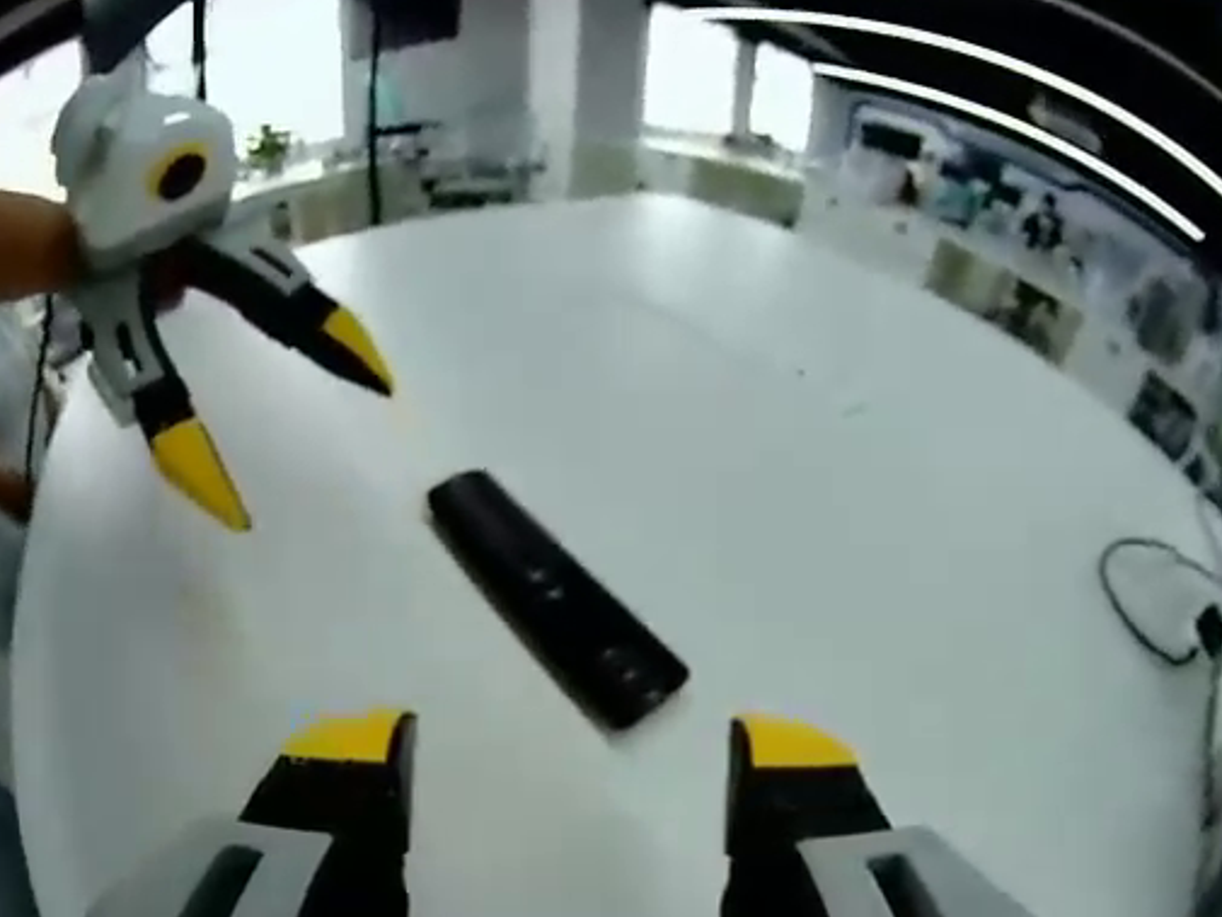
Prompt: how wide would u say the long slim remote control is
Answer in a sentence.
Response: I'd estimate 3.8cm.

